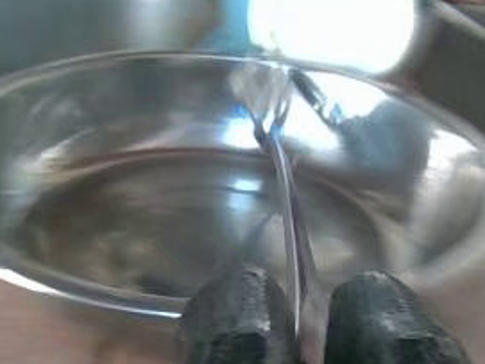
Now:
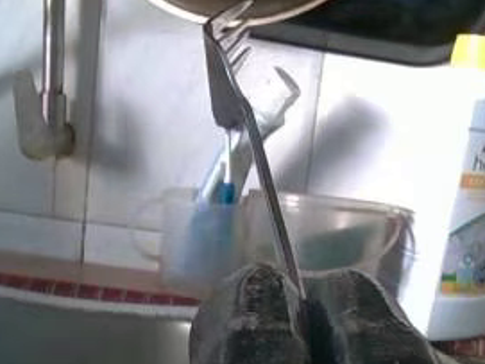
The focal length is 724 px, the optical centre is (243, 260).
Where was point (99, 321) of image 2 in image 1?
out of view
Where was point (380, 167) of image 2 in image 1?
out of view
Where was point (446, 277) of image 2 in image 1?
out of view
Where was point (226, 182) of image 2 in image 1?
out of view
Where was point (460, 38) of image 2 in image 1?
out of view
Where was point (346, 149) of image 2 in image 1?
out of view
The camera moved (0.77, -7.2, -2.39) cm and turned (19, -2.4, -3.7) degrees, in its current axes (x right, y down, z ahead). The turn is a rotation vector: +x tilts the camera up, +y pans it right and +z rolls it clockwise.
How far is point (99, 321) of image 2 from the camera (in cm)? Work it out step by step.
In image 1: out of view, so can't triangulate
Depth ≈ 56.6 cm
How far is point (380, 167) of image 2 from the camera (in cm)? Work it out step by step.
In image 1: out of view, so can't triangulate
Depth ≈ 61.9 cm
